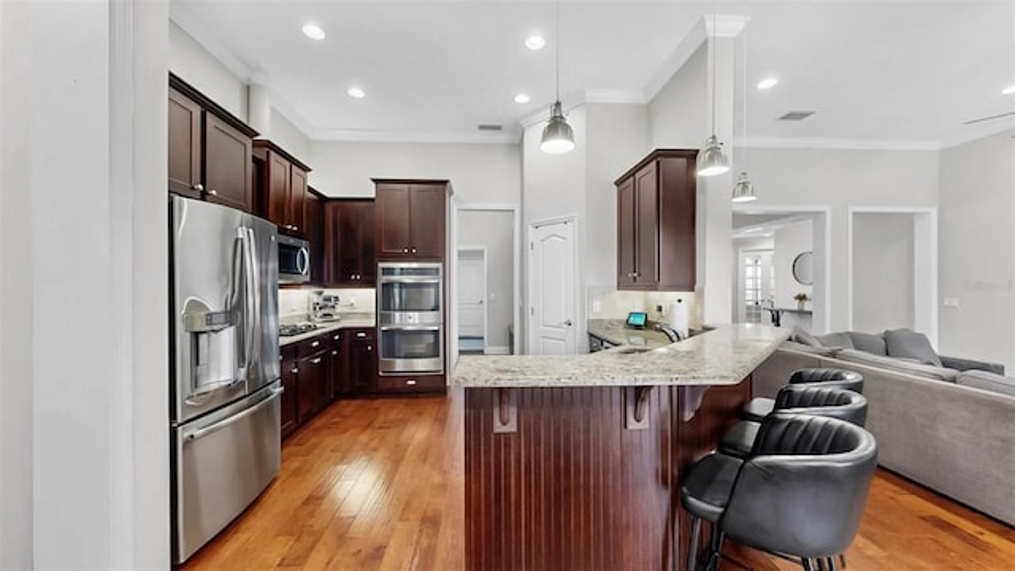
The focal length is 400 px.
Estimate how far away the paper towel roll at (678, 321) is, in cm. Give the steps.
Endpoints: (678, 298), (679, 338)
Actual size ~ 34.5 cm
Size in pixels = sqrt((679 - 678)**2 + (338 - 298)**2) = 40 px
Distance = focal length * actual size / size in pixels = 400 * 34.5 / 40 = 345.0 cm
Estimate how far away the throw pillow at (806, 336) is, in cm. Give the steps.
Endpoints: (792, 331), (823, 346)
Actual size ~ 34.3 cm
Size in pixels = sqrt((823 - 792)**2 + (346 - 331)**2) = 34 px
Distance = focal length * actual size / size in pixels = 400 * 34.3 / 34 = 403.5 cm
